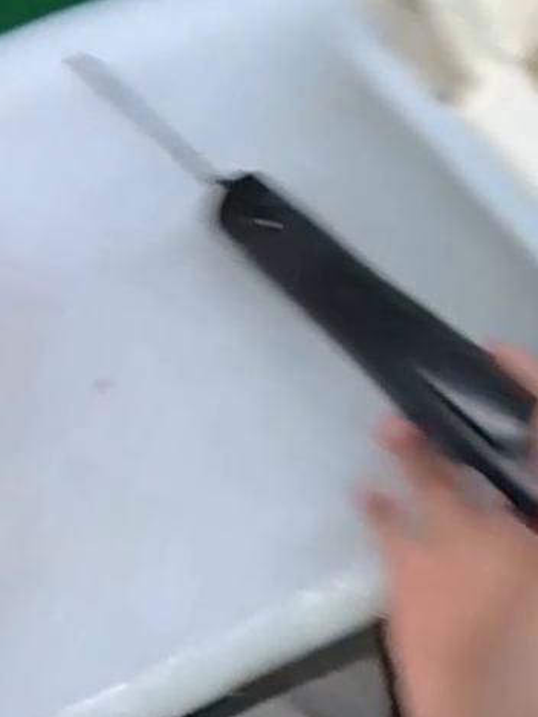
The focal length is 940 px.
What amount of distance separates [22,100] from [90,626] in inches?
9.92

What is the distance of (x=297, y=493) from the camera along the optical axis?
0.43 metres

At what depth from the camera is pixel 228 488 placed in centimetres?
43.5

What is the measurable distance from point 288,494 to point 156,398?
0.244 feet

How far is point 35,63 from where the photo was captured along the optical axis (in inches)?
18.58

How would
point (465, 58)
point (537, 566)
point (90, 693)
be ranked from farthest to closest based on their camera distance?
point (90, 693) → point (465, 58) → point (537, 566)

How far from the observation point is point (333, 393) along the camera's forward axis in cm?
43.1

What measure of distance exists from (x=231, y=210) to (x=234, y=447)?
0.357 feet

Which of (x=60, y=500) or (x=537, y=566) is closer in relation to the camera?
(x=537, y=566)

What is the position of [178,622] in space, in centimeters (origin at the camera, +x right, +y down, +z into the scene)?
(-3.9, 11.5, 42.6)

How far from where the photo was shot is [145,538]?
43.2cm

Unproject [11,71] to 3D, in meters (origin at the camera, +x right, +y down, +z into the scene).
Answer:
(-0.129, -0.145, 0.470)

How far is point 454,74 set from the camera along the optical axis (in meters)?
0.37

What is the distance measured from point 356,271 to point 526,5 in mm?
147

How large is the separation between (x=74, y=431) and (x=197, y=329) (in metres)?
0.07

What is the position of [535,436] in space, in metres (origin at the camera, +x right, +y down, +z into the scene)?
(0.091, 0.026, 0.317)

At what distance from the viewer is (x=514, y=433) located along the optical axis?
32.4cm

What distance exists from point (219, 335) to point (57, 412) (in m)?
0.08

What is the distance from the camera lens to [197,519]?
1.423ft

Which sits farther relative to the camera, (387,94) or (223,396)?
(223,396)

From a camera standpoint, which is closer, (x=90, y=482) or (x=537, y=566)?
(x=537, y=566)

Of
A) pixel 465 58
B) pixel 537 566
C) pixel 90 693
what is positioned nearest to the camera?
pixel 537 566

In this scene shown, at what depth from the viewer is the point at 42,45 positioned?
1.559 feet
